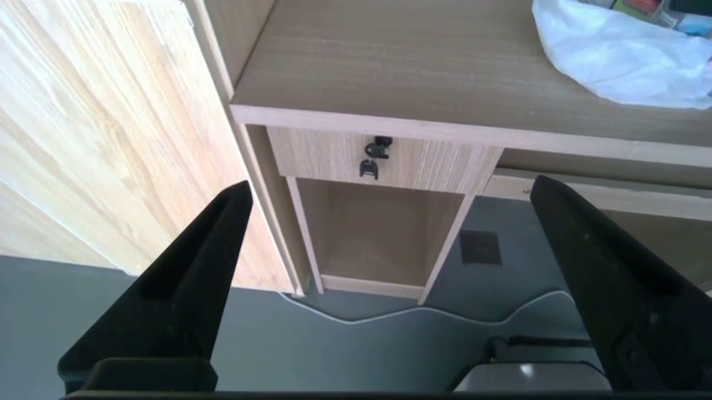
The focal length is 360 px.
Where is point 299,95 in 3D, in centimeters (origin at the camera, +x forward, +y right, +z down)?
(41.7, -6.6, -13.0)

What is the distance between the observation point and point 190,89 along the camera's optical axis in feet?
1.32

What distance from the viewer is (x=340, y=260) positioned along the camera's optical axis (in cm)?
94.5

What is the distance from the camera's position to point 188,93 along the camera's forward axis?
411 millimetres

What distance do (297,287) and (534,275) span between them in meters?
0.68

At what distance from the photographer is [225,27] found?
0.39 meters

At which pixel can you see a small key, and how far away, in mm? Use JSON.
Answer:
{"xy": [376, 156], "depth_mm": 446}

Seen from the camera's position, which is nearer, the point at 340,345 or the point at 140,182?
the point at 140,182

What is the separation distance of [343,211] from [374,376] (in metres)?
0.43

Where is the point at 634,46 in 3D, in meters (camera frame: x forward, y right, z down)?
(0.372, 0.282, -0.167)

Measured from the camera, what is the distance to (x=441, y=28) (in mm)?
492

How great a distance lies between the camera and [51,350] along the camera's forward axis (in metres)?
0.96

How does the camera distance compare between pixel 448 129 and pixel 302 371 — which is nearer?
pixel 448 129

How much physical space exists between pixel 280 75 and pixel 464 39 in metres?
0.24

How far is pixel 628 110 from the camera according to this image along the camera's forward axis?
413 mm

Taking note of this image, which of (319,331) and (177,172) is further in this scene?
(319,331)

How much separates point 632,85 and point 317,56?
35.3 centimetres

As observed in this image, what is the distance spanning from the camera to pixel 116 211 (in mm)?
681
